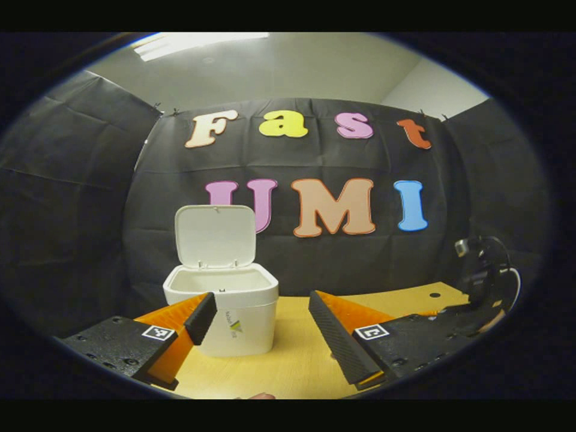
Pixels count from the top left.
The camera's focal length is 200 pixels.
### Tell me how far it is between the white bin at (239, 315) and the spot at (149, 176). Round it. Say it as you would aloud.
thirty-six inches

### Straight-line distance, the spot at (343, 120) to the spot at (282, 176)? Round it. Say it as you would aloud.
nineteen inches

### How far back from the lens is the white bin at (239, 315)? Round it. Say it as you would aloud.
eleven inches

### does the spot at (204, 203) exceed 50 inches in distance from the camera
no

### Check if the spot at (282, 176) is closer to camera than the spot at (311, 335).
no

### As seen in the photo, which lies farther from the camera: the spot at (328, 305) or the spot at (339, 153)?
the spot at (339, 153)

